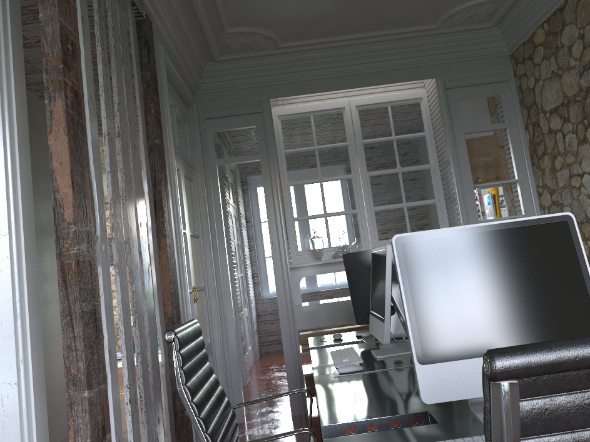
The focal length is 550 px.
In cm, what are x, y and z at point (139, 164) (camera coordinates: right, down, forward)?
(-81, -29, 286)

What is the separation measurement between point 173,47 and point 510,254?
121 inches

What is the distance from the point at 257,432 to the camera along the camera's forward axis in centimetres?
423

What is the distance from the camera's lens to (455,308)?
1391 millimetres

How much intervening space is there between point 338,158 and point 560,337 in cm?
386

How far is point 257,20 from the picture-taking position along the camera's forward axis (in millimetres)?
4014

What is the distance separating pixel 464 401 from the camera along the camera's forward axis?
1.59m

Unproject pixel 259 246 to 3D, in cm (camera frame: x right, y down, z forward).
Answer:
(-55, 38, 858)

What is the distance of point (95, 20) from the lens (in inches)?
96.3

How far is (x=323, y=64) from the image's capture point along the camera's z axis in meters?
4.76

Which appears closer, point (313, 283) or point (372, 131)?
point (372, 131)

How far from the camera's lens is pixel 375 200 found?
5.08 meters

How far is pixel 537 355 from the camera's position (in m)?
0.73

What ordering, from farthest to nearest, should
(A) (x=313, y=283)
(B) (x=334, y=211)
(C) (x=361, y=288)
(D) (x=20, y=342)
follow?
(A) (x=313, y=283), (B) (x=334, y=211), (C) (x=361, y=288), (D) (x=20, y=342)

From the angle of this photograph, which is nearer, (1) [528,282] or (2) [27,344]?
(1) [528,282]

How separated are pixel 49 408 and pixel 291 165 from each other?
288 centimetres

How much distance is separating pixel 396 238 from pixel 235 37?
3.25 meters

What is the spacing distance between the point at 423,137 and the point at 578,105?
150cm

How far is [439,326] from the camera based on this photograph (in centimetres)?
138

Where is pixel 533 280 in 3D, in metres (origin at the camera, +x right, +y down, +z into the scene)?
(0.60, 0.15, 1.40)

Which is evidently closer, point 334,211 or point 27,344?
point 27,344

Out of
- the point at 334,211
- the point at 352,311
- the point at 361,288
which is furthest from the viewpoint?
the point at 334,211

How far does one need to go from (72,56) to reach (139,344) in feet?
4.17
